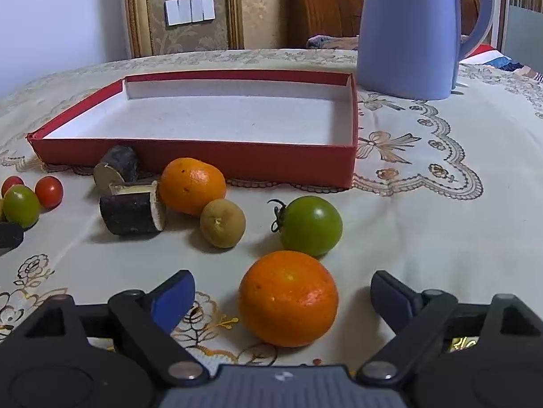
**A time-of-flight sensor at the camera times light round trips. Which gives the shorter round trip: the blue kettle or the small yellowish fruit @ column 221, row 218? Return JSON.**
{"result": "the small yellowish fruit"}

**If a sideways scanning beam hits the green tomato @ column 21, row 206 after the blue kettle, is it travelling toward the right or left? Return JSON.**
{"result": "left"}

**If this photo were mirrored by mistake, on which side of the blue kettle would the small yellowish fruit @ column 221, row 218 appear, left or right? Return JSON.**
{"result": "right"}

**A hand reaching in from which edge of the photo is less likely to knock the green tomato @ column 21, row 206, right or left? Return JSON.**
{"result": "right"}

